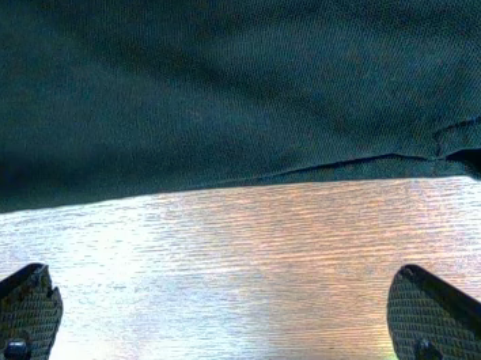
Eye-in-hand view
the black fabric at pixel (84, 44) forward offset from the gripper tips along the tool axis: 0.10 metres
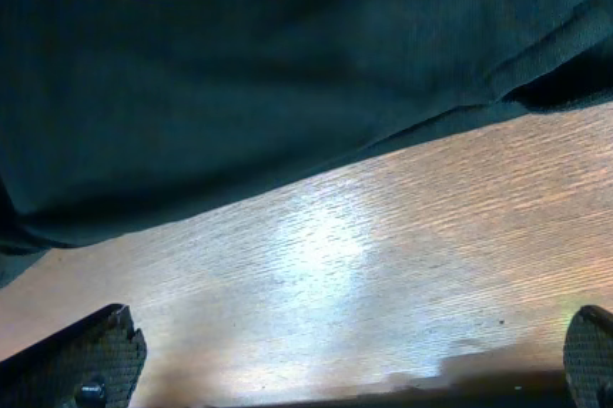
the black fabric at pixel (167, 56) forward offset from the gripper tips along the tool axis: 0.13 metres
